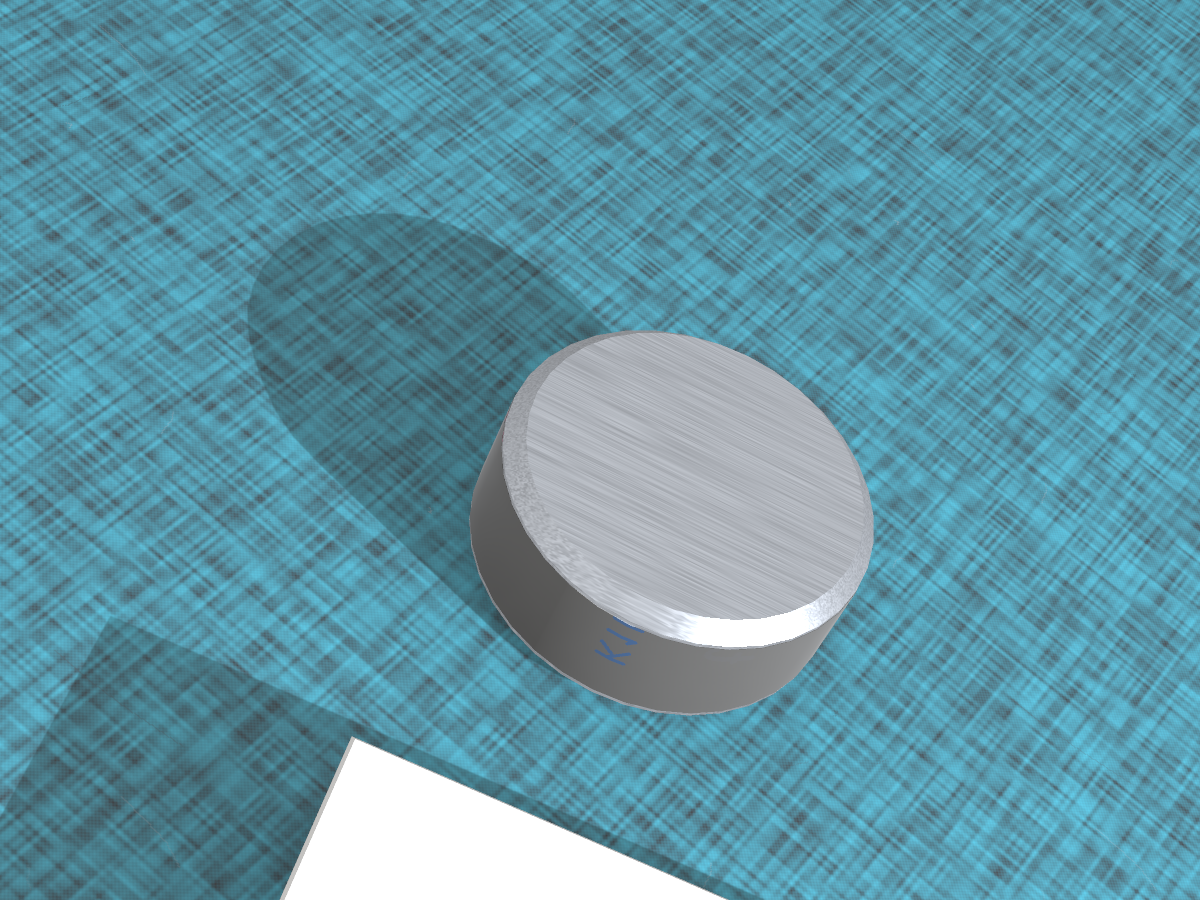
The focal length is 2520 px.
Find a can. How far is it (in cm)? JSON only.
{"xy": [669, 522], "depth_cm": 53.1}
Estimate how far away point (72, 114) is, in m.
0.598
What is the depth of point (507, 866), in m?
0.475
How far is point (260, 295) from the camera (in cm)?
58.2
